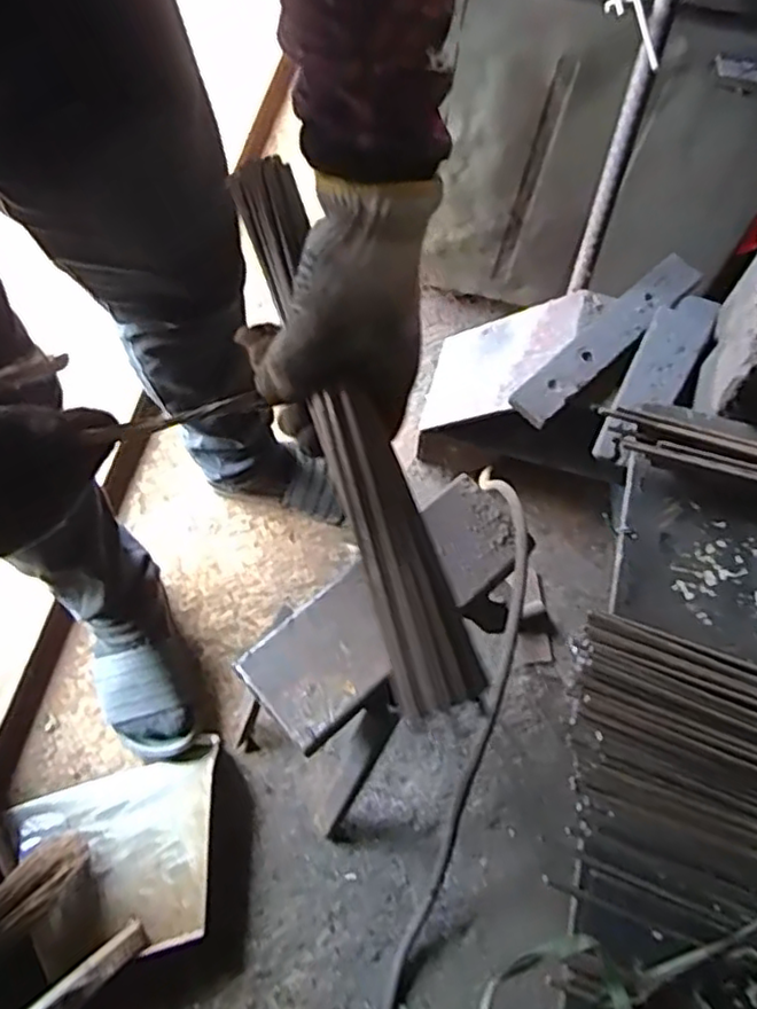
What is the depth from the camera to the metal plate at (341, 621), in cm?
67.4
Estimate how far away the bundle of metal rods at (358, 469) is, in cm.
39.8
